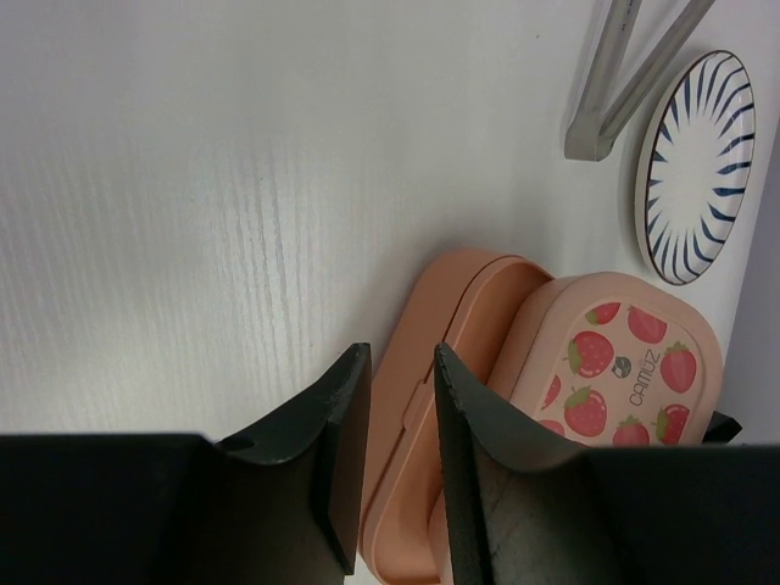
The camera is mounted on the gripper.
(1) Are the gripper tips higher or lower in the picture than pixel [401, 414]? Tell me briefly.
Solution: In the picture, the gripper tips appear higher than pixel [401, 414].
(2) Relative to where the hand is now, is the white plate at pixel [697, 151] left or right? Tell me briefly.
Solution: The answer is right.
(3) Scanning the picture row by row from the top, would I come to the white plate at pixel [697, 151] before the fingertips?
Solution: Yes.
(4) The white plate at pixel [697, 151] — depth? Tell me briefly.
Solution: It's 43.2 cm away.
